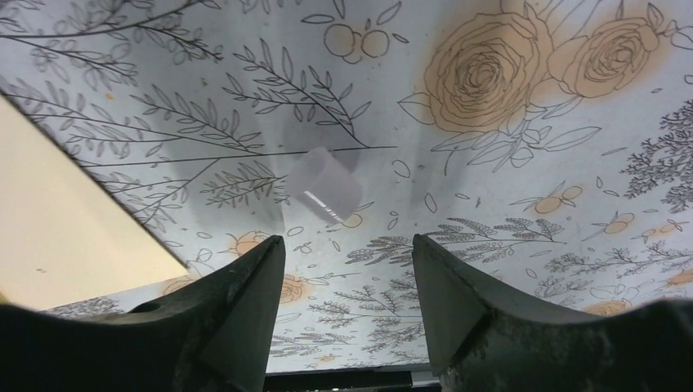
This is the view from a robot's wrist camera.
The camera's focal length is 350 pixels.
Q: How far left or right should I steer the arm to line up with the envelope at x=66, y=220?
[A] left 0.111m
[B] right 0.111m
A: [A] left 0.111m
